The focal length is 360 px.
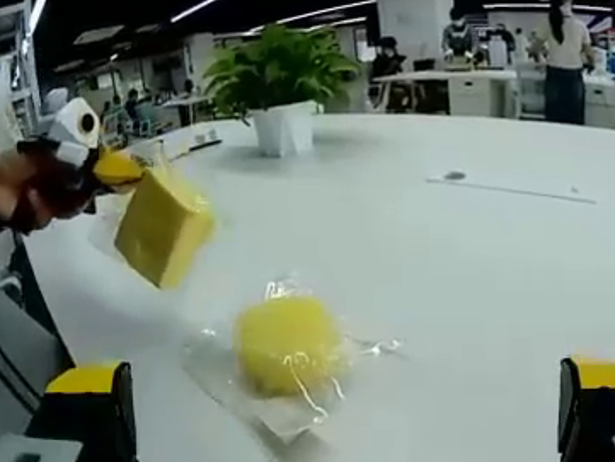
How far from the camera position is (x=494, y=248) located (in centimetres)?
37.0

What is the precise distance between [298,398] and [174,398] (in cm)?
10.5

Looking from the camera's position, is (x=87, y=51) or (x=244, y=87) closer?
(x=244, y=87)

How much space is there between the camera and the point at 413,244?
1.357 feet

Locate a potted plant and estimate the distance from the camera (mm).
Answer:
(276, 79), 737 mm

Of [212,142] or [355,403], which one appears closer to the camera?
[355,403]

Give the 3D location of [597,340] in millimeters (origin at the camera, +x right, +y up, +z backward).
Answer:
(234, -96, -214)

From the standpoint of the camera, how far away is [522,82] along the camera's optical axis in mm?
2501

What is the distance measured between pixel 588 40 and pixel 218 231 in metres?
2.820

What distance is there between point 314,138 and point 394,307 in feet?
2.508

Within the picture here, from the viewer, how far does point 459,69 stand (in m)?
3.396

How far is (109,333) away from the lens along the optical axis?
0.345m

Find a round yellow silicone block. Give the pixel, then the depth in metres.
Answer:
[287, 341], 0.249 metres

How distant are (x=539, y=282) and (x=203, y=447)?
33.1cm

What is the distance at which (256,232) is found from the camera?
0.515 m

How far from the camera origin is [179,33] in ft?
17.591

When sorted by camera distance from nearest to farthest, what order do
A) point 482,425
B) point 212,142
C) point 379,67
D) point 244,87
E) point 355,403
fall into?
point 482,425 → point 355,403 → point 244,87 → point 212,142 → point 379,67

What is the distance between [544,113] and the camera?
7.819 ft

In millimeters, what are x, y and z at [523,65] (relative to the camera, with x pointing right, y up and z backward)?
(1832, 1412, -2431)

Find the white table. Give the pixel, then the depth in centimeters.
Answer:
[566, 266], 30.7 centimeters

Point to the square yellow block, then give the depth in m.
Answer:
[162,227], 0.276 m
